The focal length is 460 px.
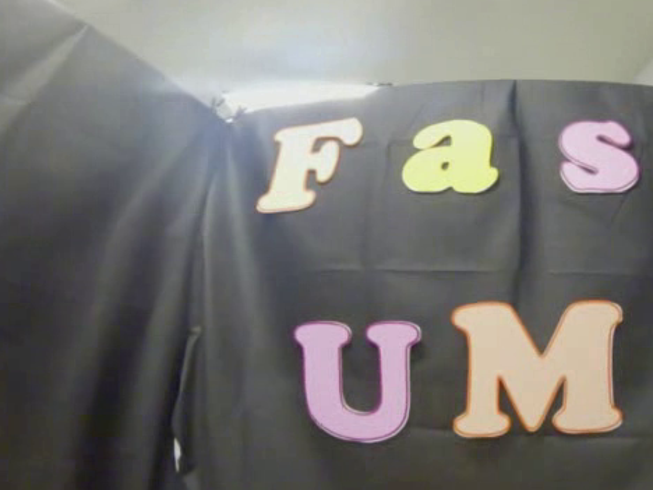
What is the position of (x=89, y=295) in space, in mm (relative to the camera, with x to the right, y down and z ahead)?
(-563, 93, 976)

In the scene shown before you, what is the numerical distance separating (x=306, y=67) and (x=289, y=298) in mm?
900

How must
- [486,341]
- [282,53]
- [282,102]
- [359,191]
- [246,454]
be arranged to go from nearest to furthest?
[486,341] < [246,454] < [359,191] < [282,53] < [282,102]

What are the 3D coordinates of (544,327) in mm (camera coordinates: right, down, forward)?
(427, 175, 812)

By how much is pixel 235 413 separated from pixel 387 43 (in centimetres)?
131.8

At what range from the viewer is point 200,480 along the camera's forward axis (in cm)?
101.5

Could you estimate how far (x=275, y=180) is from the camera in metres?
1.329

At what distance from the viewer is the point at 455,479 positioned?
756 millimetres

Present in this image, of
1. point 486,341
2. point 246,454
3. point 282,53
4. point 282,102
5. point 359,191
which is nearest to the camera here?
point 486,341

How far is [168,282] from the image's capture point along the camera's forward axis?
118.3cm

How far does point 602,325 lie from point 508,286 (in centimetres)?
21.5

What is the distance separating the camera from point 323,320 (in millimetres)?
1056

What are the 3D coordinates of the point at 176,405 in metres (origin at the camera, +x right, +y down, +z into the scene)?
(-0.412, 0.443, 1.087)

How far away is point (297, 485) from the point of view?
2.990 feet

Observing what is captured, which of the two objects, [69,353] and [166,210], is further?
[166,210]

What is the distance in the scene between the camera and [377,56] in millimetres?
1406

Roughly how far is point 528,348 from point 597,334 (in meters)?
0.145

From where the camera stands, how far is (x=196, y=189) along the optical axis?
4.458 ft

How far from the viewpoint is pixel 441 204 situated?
1.056 meters

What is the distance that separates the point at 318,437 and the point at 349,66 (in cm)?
128.6

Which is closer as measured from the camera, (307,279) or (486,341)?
(486,341)

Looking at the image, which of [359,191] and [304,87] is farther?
[304,87]

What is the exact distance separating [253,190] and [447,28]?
2.719ft
